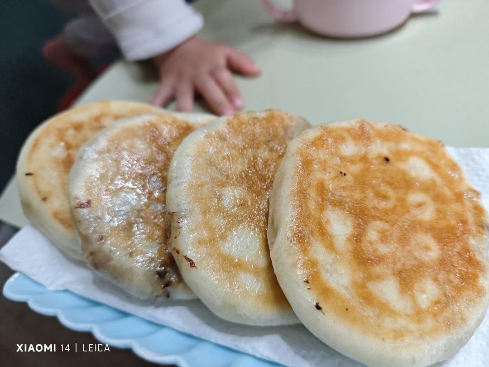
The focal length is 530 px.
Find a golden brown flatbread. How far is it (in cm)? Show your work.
Pixel: (230, 214)
Endpoints: (230, 116), (230, 319)
Size in the image = 319 − 116 = 203 px
Physical size ≈ 9.0 cm
Distance = focal length × physical size / size in the image = 530 × 9.0 / 203 = 23.5 cm
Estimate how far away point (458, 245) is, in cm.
23.8
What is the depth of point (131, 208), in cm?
25.0
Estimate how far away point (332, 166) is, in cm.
24.2
